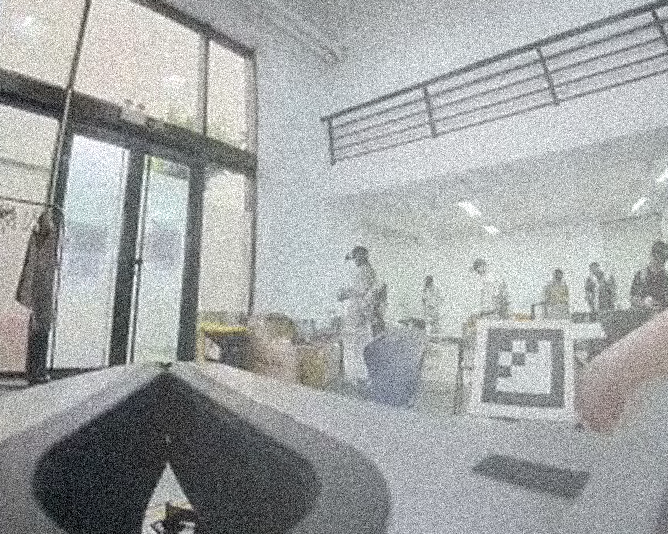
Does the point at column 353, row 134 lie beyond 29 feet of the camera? No.
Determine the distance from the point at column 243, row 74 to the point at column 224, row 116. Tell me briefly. Straight line: 2.7 feet.
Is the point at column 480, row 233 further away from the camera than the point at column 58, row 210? Yes.
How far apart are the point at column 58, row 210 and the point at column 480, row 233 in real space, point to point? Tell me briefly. Around 21.0 feet.
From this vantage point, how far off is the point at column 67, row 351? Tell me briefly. Approximately 7.5 feet.
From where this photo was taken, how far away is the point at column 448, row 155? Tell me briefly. Somewhere near 13.9 feet.
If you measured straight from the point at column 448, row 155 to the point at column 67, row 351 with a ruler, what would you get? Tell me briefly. roughly 14.6 feet
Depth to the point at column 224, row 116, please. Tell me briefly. About 12.5 feet from the camera.
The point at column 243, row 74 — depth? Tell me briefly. I'd estimate 13.6 feet.
